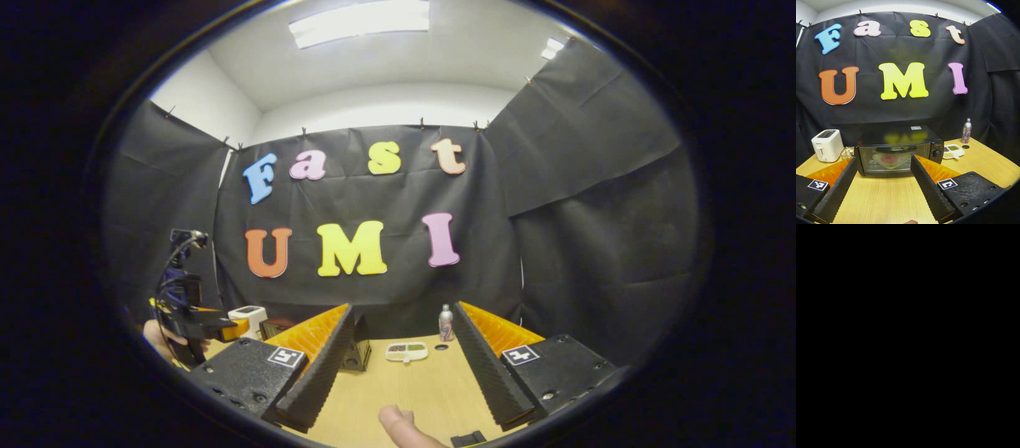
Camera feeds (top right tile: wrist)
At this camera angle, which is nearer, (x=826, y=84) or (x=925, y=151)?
(x=925, y=151)

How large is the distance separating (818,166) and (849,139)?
33.8 centimetres

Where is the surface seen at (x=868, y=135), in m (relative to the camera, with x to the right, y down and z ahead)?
(-0.167, 0.114, 0.455)

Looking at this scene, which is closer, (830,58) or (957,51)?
(830,58)

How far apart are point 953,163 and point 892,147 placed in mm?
343

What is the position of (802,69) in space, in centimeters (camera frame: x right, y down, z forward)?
(-72.9, -35.7, 48.6)

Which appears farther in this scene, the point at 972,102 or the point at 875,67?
the point at 972,102

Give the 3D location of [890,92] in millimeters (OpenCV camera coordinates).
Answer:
(-109, -143, 713)

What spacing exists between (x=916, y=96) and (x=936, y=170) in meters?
0.67

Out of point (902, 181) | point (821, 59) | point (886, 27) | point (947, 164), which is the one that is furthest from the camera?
point (886, 27)

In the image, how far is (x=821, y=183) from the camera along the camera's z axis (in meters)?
0.05

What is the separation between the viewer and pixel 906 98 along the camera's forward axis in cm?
73.7

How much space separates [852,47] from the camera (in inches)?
24.50

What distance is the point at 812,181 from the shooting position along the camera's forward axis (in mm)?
48

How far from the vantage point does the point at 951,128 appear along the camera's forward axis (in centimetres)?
84.3

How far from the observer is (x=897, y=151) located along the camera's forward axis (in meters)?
0.35

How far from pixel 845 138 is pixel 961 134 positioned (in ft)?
3.00

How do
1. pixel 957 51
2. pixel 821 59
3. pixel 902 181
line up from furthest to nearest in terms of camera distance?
pixel 957 51
pixel 821 59
pixel 902 181

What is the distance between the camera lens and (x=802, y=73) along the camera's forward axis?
19.31 inches

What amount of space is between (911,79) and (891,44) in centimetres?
34.4

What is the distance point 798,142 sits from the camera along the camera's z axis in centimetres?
49.6

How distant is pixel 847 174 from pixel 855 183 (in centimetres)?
36.7

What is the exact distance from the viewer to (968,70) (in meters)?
0.81
